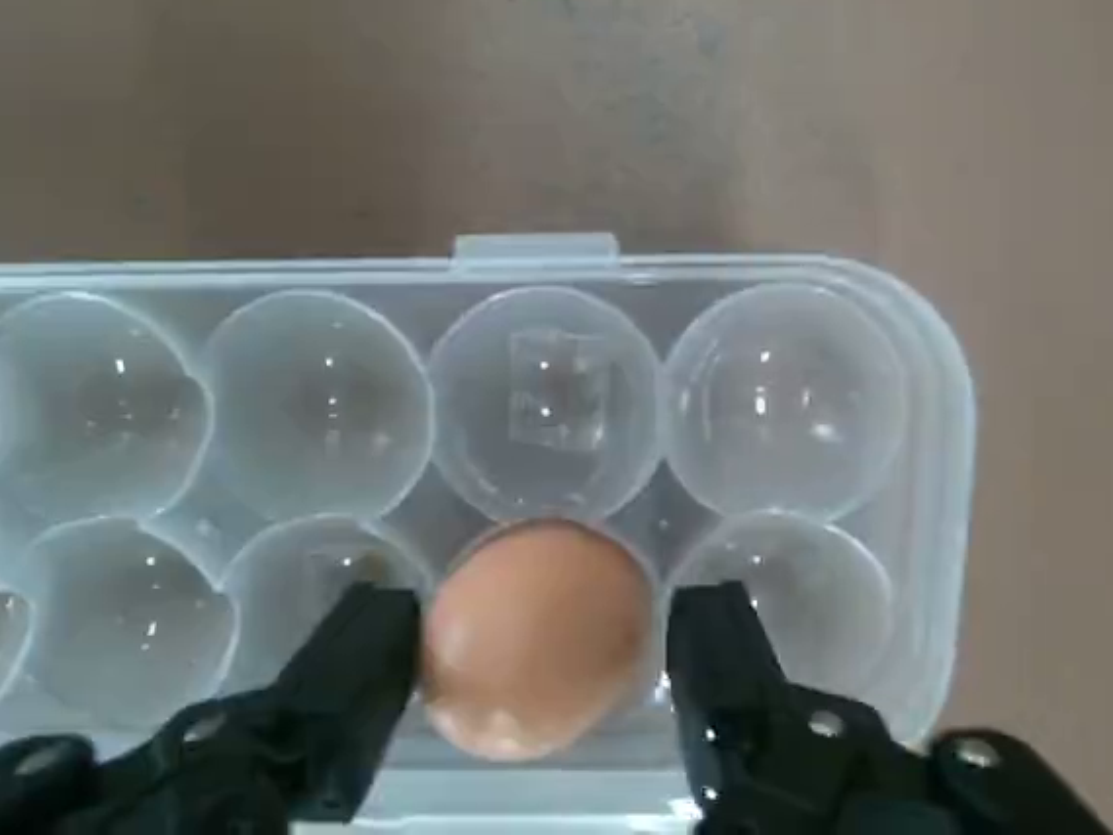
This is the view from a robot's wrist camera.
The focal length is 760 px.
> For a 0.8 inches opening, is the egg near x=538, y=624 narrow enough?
No.
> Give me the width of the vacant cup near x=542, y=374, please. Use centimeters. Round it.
5 centimeters.
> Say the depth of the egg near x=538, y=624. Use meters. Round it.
0.14 meters.
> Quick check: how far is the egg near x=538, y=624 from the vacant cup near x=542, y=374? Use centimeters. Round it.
5 centimeters.
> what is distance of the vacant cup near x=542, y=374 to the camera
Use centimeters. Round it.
16 centimeters.
